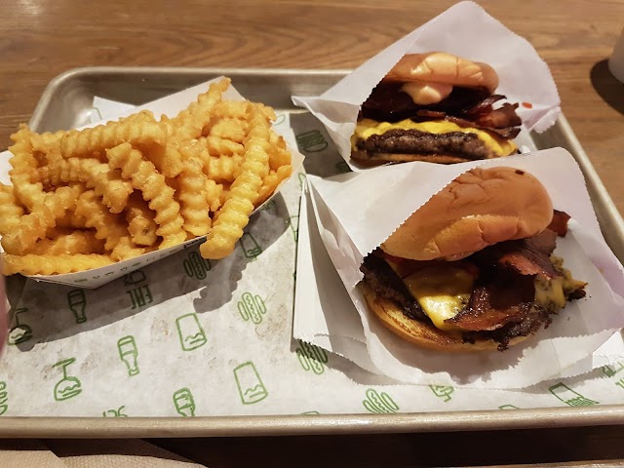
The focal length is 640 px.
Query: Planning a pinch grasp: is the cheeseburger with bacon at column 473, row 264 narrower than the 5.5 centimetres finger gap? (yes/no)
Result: no
